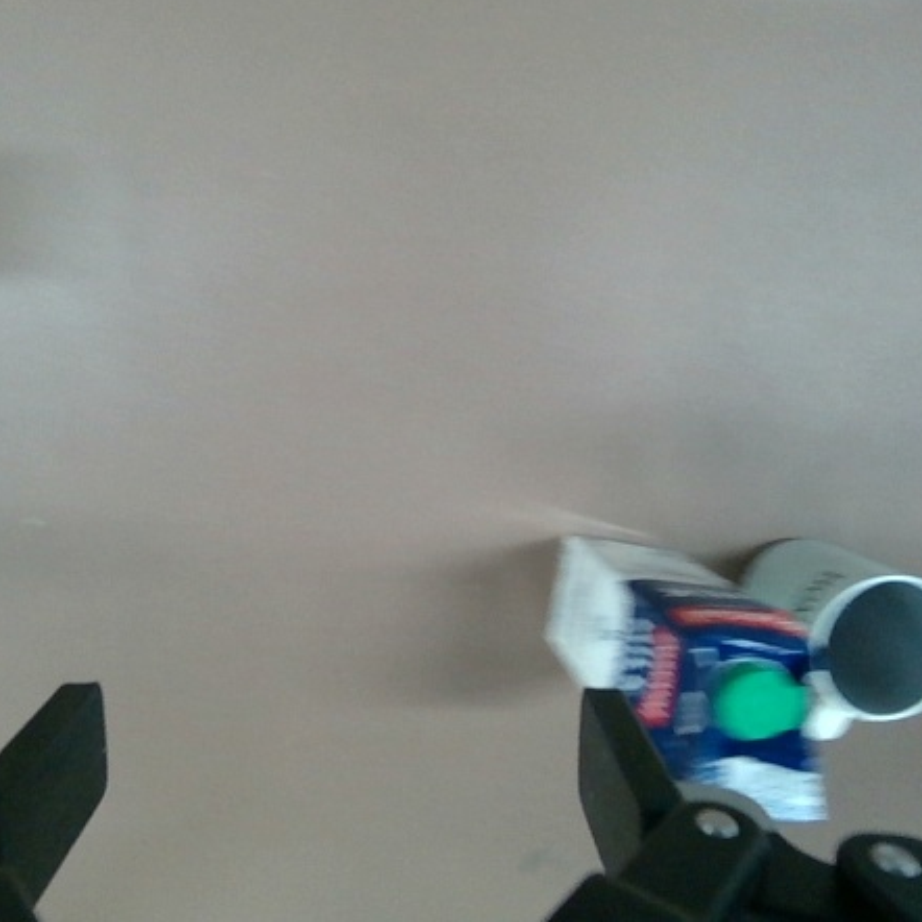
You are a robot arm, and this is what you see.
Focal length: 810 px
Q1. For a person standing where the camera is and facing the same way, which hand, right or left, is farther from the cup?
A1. Left.

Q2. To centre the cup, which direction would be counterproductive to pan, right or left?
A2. Left.

